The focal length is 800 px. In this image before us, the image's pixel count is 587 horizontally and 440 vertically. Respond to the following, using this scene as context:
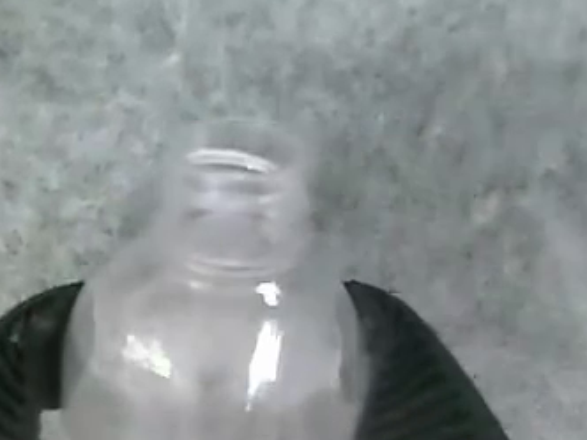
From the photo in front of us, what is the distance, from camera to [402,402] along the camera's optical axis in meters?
0.104

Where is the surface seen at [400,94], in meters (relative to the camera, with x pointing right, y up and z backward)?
(0.016, 0.019, -0.121)

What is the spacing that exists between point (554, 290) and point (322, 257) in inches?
1.63

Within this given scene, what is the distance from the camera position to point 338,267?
0.425 feet

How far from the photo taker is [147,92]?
0.389 feet

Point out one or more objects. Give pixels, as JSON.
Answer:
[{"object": "uncapped clear bottle", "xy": [211, 375]}]

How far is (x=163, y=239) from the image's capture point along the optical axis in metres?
0.121

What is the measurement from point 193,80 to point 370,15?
28 mm

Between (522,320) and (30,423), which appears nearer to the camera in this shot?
(30,423)

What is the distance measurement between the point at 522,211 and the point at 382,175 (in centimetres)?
2.4

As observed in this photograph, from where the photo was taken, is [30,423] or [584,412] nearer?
[30,423]

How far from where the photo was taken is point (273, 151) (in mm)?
122

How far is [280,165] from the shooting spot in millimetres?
123

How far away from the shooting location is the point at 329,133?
123 millimetres

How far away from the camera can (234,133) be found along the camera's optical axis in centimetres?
12.2

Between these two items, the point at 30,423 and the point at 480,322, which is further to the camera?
the point at 480,322

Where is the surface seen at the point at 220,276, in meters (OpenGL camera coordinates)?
(-0.011, -0.009, -0.122)

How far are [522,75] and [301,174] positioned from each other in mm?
36
